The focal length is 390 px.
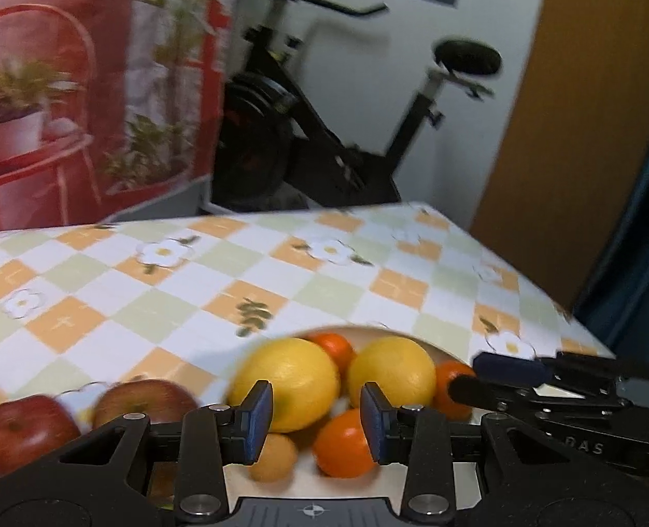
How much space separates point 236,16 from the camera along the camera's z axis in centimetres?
116.3

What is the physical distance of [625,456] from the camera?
0.412 feet

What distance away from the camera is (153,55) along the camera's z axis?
2.841 feet

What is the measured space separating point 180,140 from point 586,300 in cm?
121.6

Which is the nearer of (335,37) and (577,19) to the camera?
(577,19)

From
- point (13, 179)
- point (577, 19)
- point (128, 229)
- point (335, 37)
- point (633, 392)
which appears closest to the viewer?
point (633, 392)

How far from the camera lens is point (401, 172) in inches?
56.95

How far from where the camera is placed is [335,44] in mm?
1332

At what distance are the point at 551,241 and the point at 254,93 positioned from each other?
1019mm

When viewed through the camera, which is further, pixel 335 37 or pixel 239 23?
pixel 335 37

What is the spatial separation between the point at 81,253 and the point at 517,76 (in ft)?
4.428

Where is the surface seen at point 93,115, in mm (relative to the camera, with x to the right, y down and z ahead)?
(-559, -378, 779)

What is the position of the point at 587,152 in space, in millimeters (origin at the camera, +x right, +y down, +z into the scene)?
(544, -244, 649)

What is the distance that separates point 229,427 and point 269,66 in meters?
1.310

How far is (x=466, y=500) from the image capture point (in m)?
0.190

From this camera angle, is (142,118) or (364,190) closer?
(142,118)

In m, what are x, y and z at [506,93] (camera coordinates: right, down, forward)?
(0.628, -0.605, 1.151)

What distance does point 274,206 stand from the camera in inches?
58.24

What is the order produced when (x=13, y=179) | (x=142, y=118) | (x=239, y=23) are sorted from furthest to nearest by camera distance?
(x=239, y=23), (x=142, y=118), (x=13, y=179)

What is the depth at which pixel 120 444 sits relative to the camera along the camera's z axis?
0.238 ft

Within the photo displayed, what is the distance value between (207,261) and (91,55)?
72.2 centimetres

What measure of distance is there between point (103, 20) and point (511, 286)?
3.225 ft

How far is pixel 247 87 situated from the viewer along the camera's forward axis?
1227mm
